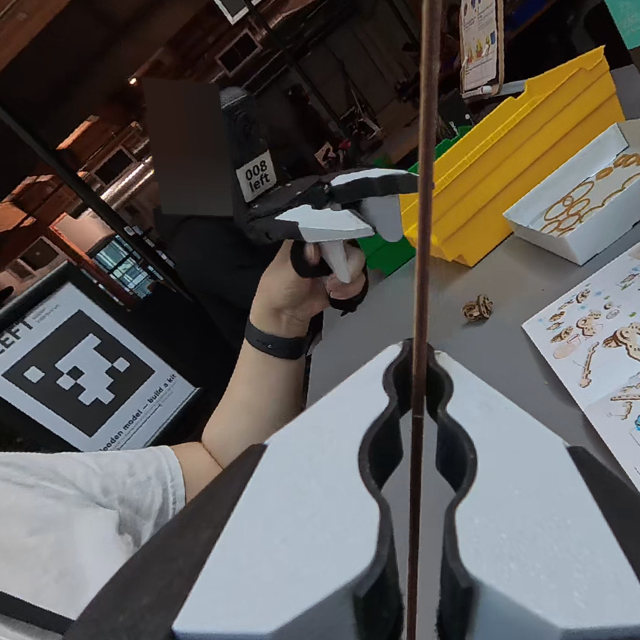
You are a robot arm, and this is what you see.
Between the thin laser-cut wooden parts sheet at column 420, row 191 and pixel column 560, row 469, which is at greater depth? The thin laser-cut wooden parts sheet at column 420, row 191.
Between pixel column 44, row 392 and pixel column 386, row 571, which is at greater depth? Pixel column 44, row 392.
Between pixel column 96, row 51 and pixel column 126, row 596, which is at greater depth? Pixel column 96, row 51.
